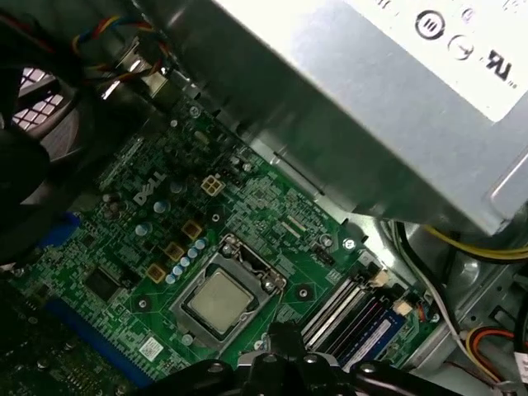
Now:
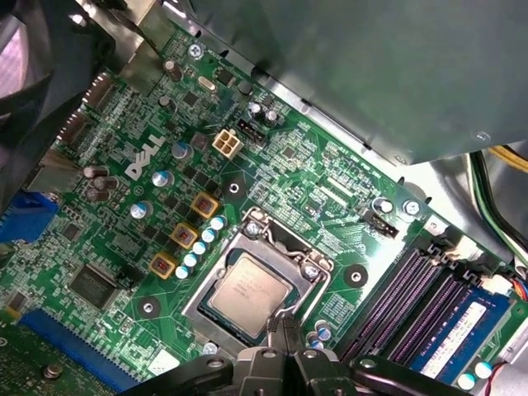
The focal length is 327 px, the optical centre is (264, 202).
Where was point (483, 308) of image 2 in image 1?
[389, 324]
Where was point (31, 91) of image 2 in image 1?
[78, 153]
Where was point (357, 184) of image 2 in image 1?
[309, 222]
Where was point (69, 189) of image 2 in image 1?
[90, 208]
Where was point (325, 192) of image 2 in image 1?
[285, 226]
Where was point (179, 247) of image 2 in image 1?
[170, 260]
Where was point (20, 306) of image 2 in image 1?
[45, 294]
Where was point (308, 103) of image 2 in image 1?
[279, 156]
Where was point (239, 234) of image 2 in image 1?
[217, 253]
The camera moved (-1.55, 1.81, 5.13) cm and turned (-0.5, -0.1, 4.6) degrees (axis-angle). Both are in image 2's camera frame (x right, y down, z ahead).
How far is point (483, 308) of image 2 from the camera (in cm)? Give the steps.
Match in image 1: (389, 324)
Lens distortion: small
Corrected for the turn = (389, 324) rotated by (0.5, 0.1, -4.6) degrees = (399, 310)
Shift in x = 399 − 483 = -84 px
Pixels from centre = 399 − 264 = 135 px
Depth = (focal length × move right − pixels from centre × move ahead) ÷ shift = (327 × (-1.55) − 135 × 5.13) ÷ (-84) = (-506.85 − 692.55) ÷ (-84) = -1199.4 ÷ (-84) = 14.3 cm
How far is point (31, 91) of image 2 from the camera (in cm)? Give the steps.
Match in image 1: (78, 153)
Lens distortion: small
Corrected for the turn = (78, 153) rotated by (0.5, 0.1, -4.6) degrees = (75, 165)
Shift in y = 165 − 91 = 74 px
Pixels from centre = 165 − 202 = -37 px
Depth = (focal length × move down − pixels from centre × move ahead) ÷ shift = (327 × 1.81 − (-37) × 5.13) ÷ 74 = (591.87 − (-189.81)) ÷ 74 = 781.68 ÷ 74 = 10.6 cm
